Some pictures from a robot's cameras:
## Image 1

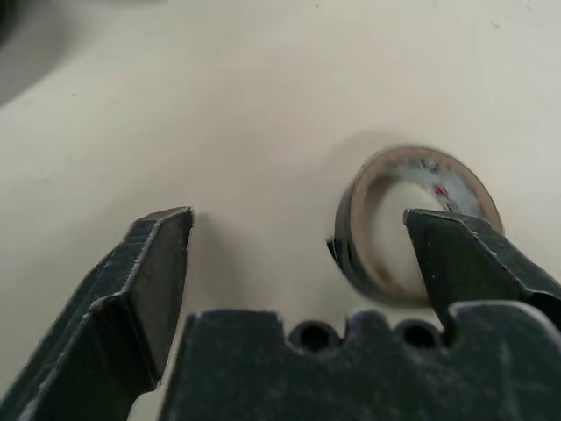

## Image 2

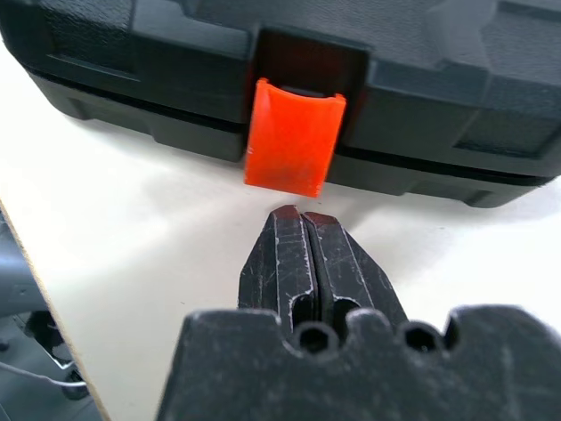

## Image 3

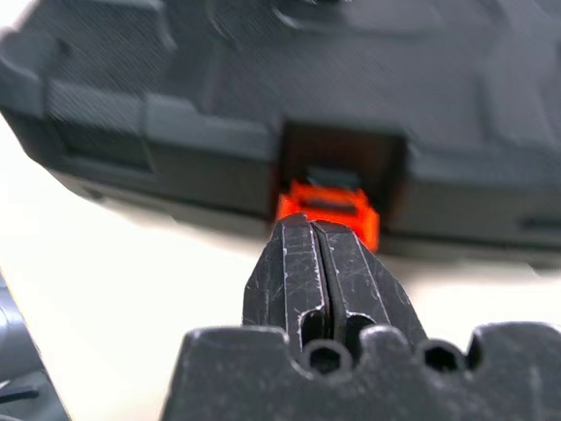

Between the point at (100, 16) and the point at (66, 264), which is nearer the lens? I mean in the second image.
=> The point at (100, 16)
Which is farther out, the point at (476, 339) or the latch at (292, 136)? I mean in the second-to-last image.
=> The latch at (292, 136)
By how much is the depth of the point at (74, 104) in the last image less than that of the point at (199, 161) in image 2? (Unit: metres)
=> 0.030 m
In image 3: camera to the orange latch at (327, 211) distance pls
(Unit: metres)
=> 0.119 m
